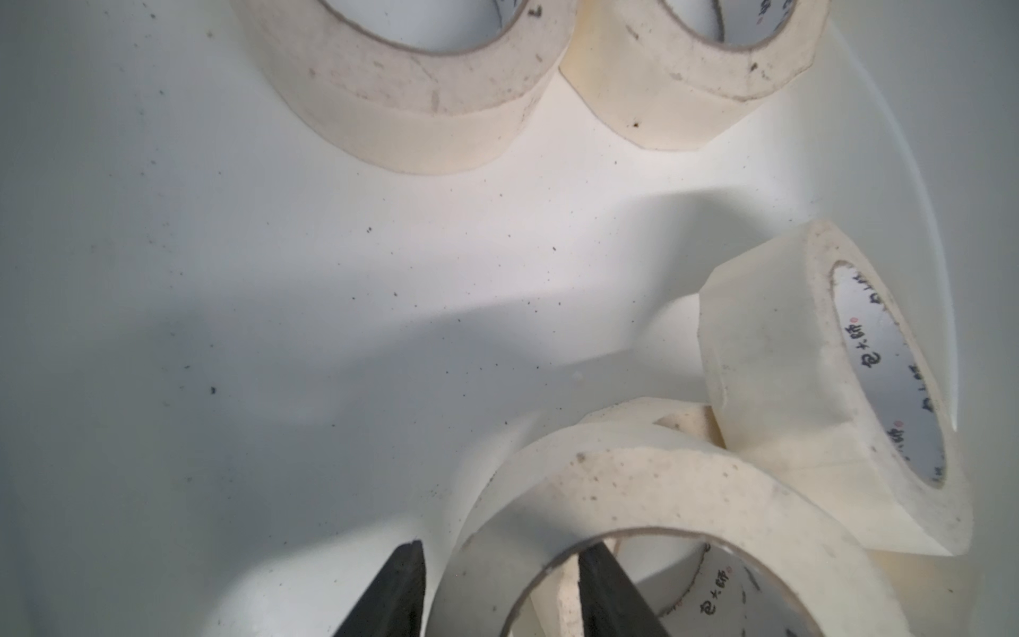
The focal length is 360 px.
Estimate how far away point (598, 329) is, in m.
0.154
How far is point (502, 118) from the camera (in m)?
0.117
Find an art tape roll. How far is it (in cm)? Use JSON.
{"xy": [670, 85], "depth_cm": 12.9}
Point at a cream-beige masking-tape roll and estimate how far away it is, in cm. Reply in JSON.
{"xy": [822, 388], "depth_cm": 10.1}
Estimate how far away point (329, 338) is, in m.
0.126
